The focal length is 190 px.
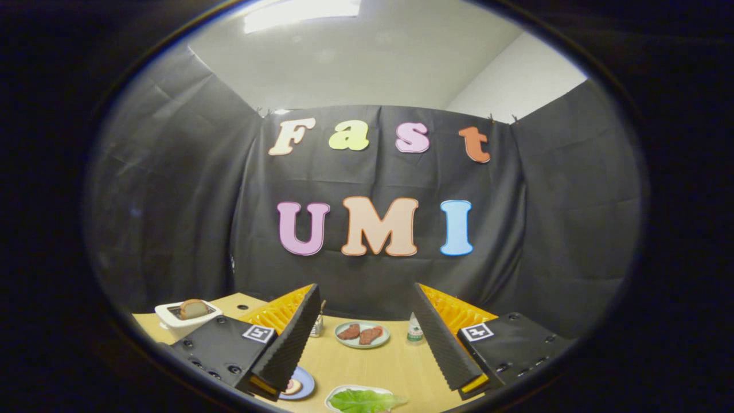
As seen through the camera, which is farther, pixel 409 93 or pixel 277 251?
pixel 409 93

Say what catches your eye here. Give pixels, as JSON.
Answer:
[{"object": "white tray", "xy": [332, 397]}]

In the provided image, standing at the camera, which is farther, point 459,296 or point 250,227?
point 250,227

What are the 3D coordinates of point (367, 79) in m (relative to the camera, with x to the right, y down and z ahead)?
(-0.048, -1.885, 1.738)

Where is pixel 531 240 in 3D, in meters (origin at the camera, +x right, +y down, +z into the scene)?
(0.840, 0.162, 0.711)

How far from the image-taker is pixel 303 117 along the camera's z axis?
1062 mm

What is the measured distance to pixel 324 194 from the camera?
0.94 m

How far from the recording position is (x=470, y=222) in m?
0.84

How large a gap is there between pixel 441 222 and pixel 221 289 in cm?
133.8

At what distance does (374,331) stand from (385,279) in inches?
12.07

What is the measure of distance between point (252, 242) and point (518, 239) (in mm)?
1483

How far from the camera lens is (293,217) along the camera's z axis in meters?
0.94

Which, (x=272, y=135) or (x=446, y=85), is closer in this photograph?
(x=272, y=135)

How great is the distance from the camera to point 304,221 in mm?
936

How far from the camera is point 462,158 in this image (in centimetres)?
90.3

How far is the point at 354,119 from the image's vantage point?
1.01 m

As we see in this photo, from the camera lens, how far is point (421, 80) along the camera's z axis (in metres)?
1.69

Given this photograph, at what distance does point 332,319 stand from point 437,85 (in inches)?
110.65
